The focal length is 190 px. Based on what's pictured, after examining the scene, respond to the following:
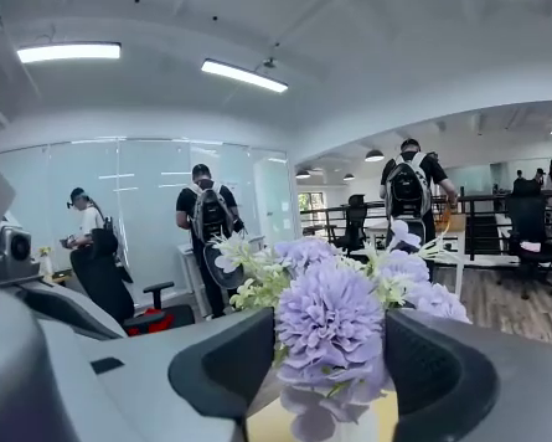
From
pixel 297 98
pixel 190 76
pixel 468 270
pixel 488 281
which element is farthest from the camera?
pixel 297 98

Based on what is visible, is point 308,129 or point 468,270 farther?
point 308,129

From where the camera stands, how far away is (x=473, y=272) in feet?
5.068

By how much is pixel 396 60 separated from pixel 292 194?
3.444m

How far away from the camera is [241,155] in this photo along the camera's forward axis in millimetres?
3677

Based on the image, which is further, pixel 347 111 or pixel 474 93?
pixel 347 111

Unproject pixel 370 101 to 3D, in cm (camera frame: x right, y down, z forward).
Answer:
(159.2, -218.9, 273.4)

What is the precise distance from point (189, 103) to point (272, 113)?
5.940 feet

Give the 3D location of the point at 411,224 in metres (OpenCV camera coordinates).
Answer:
(0.999, 0.028, 1.168)

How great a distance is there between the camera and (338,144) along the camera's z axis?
3419 mm

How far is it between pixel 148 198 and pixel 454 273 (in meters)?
4.575

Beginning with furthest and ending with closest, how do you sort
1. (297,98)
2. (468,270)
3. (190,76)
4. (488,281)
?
1. (297,98)
2. (190,76)
3. (468,270)
4. (488,281)

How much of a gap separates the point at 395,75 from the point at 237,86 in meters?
2.922

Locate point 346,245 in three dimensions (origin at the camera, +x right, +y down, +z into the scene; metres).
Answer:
(1.110, 0.395, 2.826)

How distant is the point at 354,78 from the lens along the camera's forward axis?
2.875 m

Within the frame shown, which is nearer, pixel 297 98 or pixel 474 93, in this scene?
pixel 474 93

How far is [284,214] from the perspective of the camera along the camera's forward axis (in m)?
4.278

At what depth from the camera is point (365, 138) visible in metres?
2.977

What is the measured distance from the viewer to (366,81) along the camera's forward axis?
2696 mm

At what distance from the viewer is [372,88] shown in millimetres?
2636

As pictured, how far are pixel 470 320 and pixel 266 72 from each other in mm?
4607

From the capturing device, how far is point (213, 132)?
3.391 meters

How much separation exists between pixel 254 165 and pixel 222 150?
71.4 centimetres
